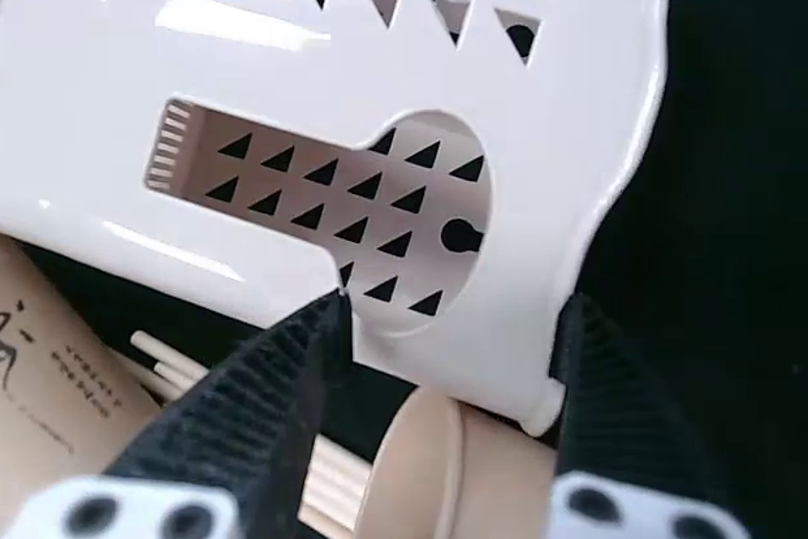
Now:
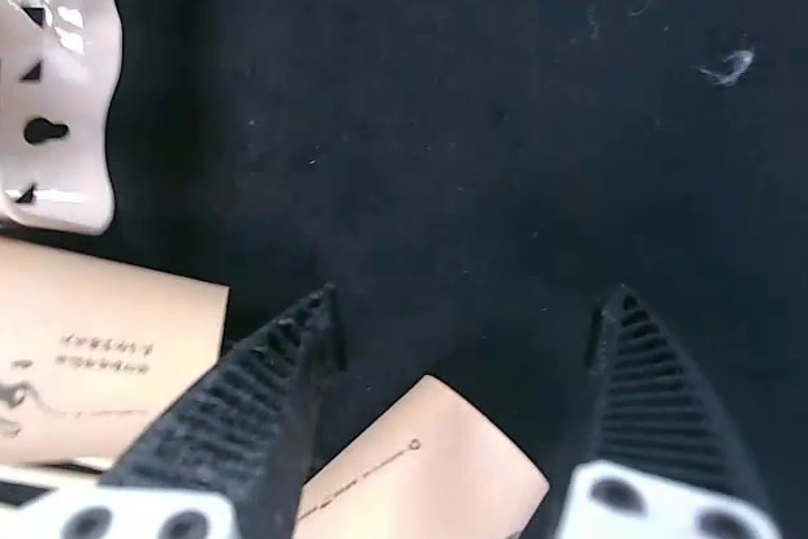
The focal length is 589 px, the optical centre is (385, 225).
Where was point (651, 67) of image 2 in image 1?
out of view
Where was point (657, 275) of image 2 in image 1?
out of view
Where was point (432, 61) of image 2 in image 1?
out of view
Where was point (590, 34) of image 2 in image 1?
out of view
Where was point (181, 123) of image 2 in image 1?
[641, 281]
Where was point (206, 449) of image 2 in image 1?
on the gripper
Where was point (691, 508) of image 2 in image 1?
on the gripper
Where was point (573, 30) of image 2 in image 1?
out of view
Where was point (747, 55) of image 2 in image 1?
out of view
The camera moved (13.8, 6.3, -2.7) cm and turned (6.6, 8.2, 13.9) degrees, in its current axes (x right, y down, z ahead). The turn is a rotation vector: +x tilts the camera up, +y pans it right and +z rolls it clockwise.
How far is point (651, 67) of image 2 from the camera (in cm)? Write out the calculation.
In image 1: out of view, so can't triangulate
Depth ~ 23.4 cm
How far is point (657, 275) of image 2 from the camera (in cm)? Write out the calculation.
In image 1: out of view, so can't triangulate
Depth ~ 22.7 cm
